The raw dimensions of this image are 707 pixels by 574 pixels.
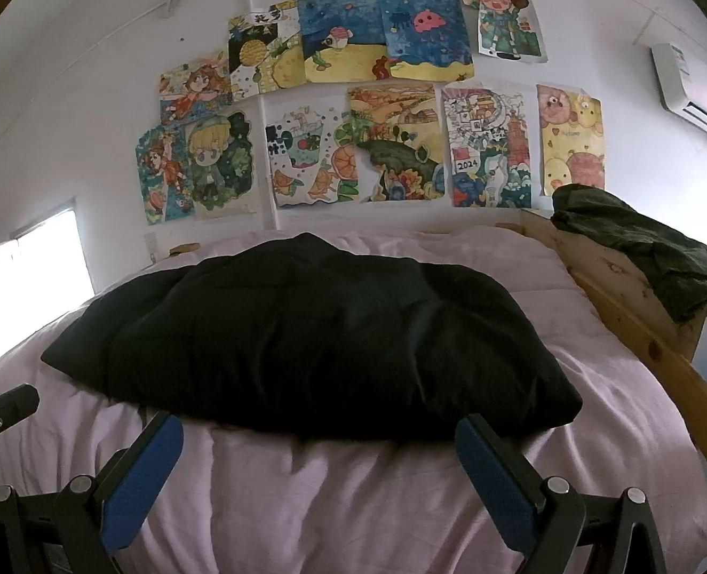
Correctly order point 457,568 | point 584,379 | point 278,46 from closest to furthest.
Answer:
1. point 457,568
2. point 584,379
3. point 278,46

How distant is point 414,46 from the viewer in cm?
77.9

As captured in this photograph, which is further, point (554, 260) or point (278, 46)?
point (278, 46)

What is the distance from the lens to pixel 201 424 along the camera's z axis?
24.4 centimetres

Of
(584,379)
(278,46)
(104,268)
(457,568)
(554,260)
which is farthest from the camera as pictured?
(104,268)

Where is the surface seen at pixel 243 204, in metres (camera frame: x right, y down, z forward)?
(-0.357, -0.281, 1.019)

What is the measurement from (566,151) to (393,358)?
1.03 m

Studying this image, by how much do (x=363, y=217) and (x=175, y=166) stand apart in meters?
0.69

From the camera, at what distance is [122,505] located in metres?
0.05

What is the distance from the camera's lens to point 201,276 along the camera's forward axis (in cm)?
31.4

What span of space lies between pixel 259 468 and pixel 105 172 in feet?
4.64

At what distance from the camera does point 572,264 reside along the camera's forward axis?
1.885 feet

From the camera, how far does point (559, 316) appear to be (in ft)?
1.32

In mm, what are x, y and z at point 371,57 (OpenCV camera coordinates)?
(72, -689, 807)

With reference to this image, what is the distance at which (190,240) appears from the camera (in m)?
1.09

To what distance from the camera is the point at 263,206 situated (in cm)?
101.7

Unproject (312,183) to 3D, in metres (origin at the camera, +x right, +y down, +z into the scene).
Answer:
(-0.119, -0.321, 0.969)

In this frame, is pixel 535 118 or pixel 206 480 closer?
pixel 206 480

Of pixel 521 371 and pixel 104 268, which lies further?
pixel 104 268

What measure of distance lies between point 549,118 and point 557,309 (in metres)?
0.76

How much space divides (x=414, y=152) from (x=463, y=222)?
0.839 feet

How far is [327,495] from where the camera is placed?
0.645 ft

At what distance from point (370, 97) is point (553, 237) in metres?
0.63
